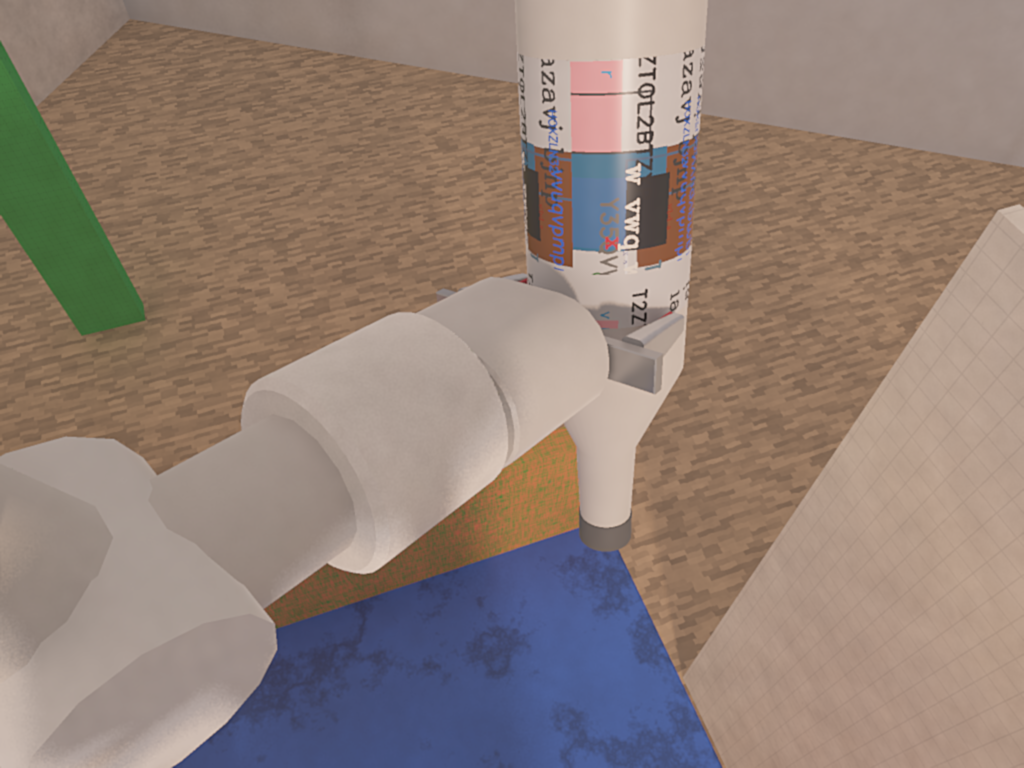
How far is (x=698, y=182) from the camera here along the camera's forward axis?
2449mm

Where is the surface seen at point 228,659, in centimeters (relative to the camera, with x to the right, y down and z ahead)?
(-7.4, 7.2, 20.2)

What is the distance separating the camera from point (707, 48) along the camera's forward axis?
8.146ft

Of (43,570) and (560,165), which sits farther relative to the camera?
(560,165)

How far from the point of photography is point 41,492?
0.594 feet

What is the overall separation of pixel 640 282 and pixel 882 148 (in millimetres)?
2632

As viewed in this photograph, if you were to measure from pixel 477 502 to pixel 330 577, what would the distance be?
0.433 ft

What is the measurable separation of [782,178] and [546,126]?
2.385m

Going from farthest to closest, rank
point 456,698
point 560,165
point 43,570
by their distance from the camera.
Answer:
1. point 456,698
2. point 560,165
3. point 43,570

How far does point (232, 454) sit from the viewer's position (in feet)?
0.744

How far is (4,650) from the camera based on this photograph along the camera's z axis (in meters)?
0.167

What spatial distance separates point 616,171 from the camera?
305 millimetres

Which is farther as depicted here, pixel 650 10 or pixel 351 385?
pixel 650 10

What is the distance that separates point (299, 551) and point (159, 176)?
252.8 centimetres

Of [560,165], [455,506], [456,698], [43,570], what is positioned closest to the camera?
[43,570]

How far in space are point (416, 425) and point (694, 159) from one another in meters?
0.171

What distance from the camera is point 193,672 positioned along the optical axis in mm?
193

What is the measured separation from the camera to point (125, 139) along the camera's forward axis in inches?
99.61

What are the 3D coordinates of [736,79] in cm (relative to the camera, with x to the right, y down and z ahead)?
(73.6, -99.8, 253.9)

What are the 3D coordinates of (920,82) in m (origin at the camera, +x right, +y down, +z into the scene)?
(1.263, -0.932, 2.395)

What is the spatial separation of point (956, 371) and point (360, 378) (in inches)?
23.23

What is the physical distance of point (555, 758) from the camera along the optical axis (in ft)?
1.952
